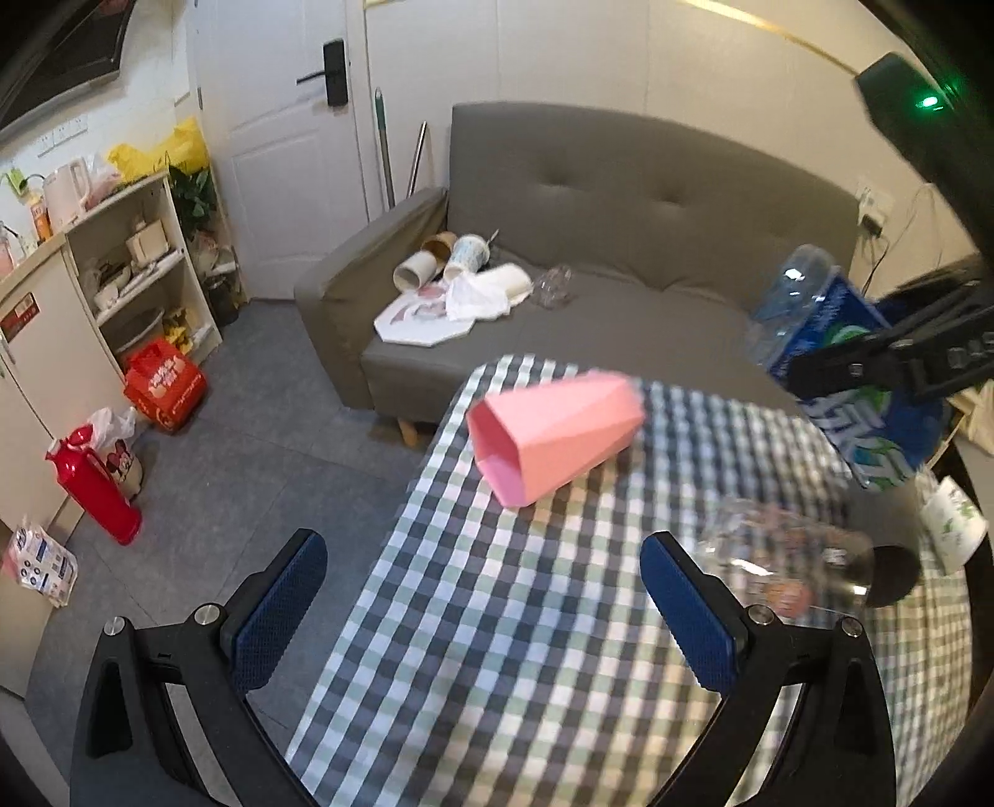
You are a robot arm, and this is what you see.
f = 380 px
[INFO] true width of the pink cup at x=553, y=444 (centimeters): 5.6
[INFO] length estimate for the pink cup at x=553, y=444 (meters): 0.108
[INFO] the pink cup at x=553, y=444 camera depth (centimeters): 19.1
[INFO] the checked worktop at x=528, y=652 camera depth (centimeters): 16.6
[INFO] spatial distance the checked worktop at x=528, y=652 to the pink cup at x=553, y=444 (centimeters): 10.7
